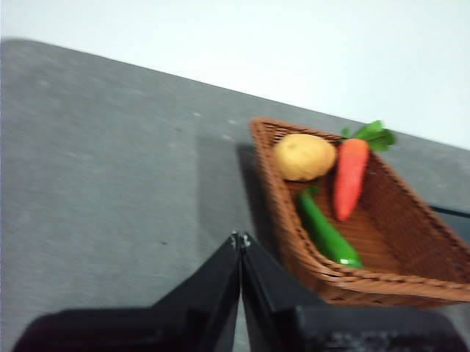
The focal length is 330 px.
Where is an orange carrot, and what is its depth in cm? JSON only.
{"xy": [350, 177], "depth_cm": 42.7}
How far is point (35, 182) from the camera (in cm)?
31.9
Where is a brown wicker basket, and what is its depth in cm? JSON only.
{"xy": [433, 281], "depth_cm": 26.2}
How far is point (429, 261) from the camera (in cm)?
34.2
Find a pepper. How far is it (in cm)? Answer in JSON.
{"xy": [327, 232], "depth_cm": 31.9}
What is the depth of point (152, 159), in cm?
41.5
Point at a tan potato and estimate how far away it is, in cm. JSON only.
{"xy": [302, 155], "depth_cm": 42.0}
